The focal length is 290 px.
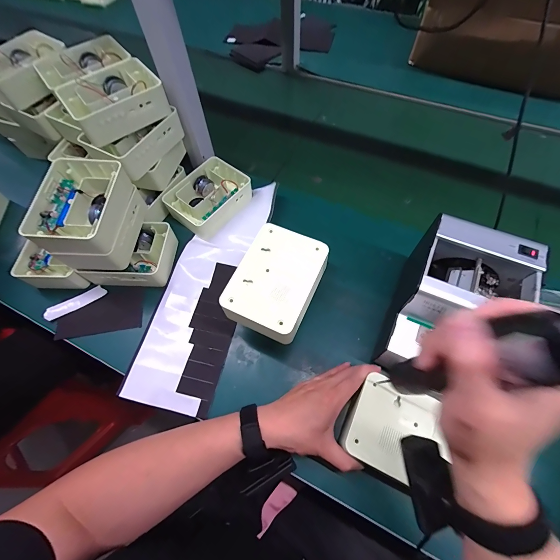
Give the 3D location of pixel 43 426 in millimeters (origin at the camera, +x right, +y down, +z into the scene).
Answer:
(-596, 370, 727)

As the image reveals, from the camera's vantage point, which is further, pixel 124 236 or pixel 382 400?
pixel 124 236

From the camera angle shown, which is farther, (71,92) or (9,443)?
(9,443)

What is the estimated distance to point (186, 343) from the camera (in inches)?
17.83

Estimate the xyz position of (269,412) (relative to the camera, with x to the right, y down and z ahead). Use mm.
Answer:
(-13, 163, 354)

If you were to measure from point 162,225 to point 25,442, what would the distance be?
0.69 metres

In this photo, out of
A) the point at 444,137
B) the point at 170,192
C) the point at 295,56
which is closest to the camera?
the point at 170,192

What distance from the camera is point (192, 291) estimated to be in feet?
1.61

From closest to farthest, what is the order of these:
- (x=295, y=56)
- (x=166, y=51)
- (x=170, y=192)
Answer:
(x=166, y=51), (x=170, y=192), (x=295, y=56)

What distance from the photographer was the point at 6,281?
1.552 ft

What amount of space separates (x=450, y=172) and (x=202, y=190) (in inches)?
20.69

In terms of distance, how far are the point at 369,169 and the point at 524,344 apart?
56.6 cm

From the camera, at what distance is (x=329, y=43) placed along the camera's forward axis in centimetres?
84.3

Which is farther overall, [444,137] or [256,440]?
[444,137]

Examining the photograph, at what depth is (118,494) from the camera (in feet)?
0.96

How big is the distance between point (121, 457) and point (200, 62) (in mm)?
848

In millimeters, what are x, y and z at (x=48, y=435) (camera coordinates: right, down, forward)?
(-609, 409, 755)

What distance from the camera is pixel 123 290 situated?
49.4 centimetres

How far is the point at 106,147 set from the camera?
461 millimetres

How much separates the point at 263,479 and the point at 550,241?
614 mm

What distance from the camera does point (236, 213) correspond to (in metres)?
0.55

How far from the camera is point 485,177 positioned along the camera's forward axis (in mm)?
608

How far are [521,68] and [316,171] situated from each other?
553mm
